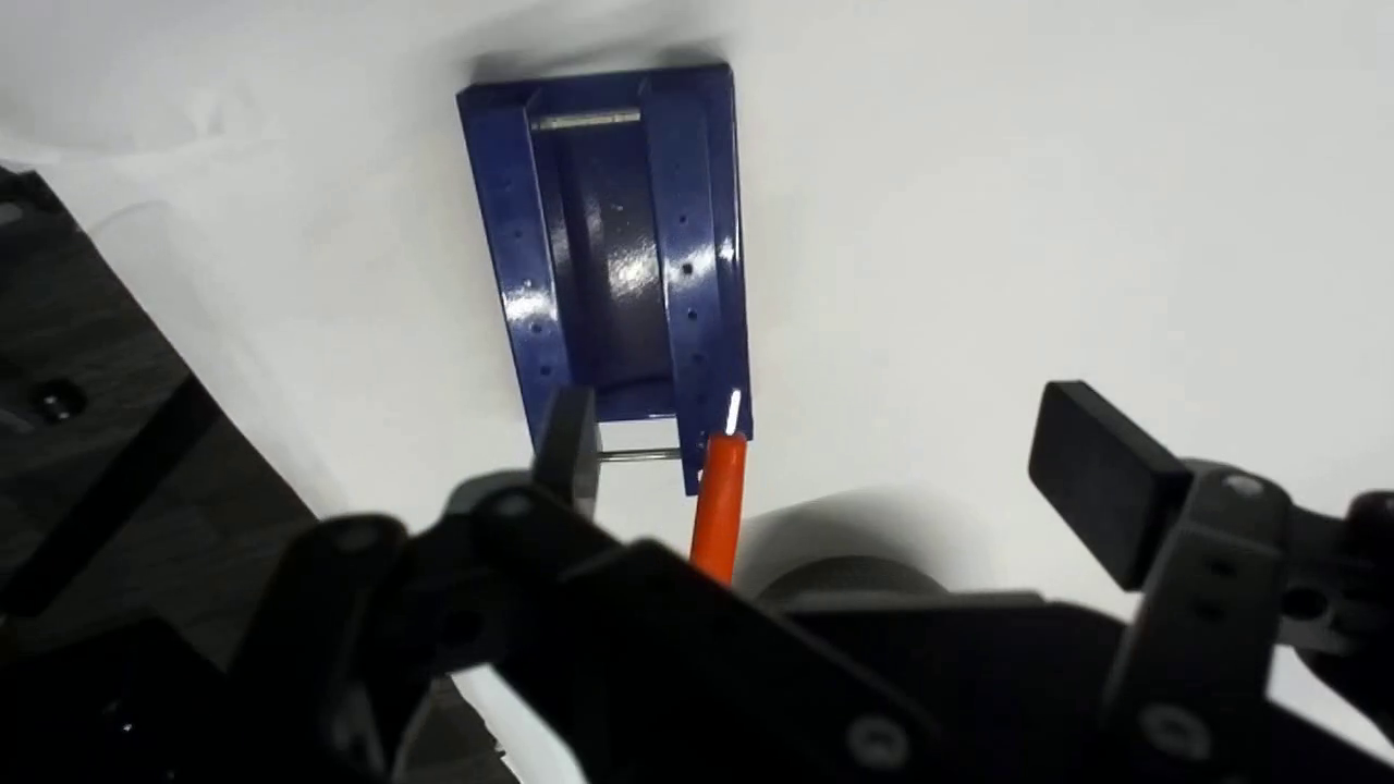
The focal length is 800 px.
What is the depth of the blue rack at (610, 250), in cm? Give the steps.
True span ≈ 21.3 cm
Edge pixels: (593, 74), (627, 461)
Apparent span = sqrt((627 - 593)^2 + (461 - 74)^2) = 388 px
Depth = focal length * true span / apparent span = 800 * 21.3 / 388 = 43.9 cm
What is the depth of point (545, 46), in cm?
39.1
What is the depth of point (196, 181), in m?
0.415
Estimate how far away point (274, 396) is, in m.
0.463
